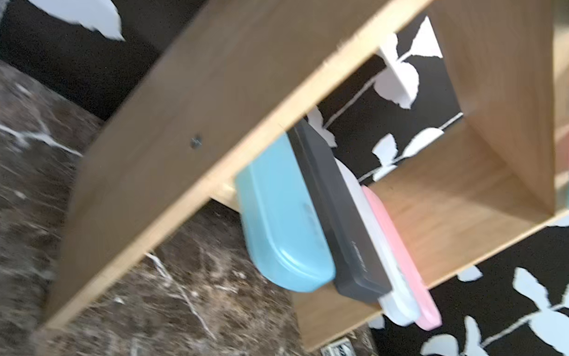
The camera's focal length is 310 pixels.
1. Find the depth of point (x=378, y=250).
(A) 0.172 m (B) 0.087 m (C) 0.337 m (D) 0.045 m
(C)
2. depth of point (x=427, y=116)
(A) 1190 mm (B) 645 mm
(B)
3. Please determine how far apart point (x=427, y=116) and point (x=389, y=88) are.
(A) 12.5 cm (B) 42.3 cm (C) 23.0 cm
(A)
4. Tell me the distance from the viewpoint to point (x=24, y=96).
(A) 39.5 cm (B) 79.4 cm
(A)
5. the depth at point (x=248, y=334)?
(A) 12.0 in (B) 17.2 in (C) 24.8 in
(B)
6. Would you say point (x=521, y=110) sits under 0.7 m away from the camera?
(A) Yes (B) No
(A)
